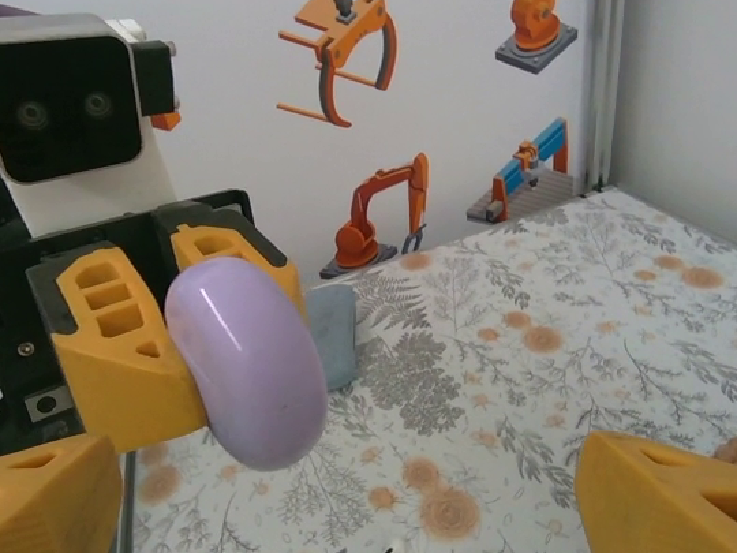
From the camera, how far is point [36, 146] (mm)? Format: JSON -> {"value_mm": 149}
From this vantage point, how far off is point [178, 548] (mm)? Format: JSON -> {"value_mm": 440}
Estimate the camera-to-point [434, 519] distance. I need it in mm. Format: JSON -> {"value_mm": 429}
